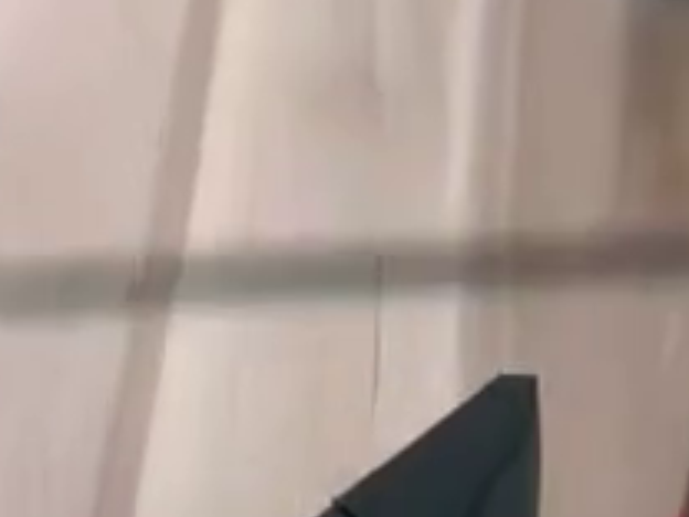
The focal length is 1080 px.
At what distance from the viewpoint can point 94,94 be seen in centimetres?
21.2

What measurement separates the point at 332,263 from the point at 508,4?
0.061 metres

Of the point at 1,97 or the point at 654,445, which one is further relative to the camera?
the point at 1,97

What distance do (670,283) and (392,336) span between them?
48 millimetres

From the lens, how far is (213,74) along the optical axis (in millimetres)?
210

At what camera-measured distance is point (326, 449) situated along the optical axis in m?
0.179

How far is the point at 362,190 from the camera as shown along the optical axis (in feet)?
0.640

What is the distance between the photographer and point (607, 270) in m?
0.181

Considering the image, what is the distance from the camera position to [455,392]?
17.8cm

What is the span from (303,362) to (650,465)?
0.196ft

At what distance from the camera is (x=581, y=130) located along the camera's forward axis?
19.2 centimetres

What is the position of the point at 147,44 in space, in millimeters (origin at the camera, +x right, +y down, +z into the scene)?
(-36, -41, 215)

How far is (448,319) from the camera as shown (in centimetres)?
18.3

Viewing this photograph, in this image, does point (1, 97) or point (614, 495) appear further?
point (1, 97)

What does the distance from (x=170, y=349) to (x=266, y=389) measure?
1.8cm

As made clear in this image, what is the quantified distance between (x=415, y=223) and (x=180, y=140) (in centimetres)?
4.6

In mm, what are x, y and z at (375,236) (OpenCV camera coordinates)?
(6, -4, 191)

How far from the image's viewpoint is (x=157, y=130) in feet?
0.679

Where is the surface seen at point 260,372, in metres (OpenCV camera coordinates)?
(-0.013, 0.019, 0.186)
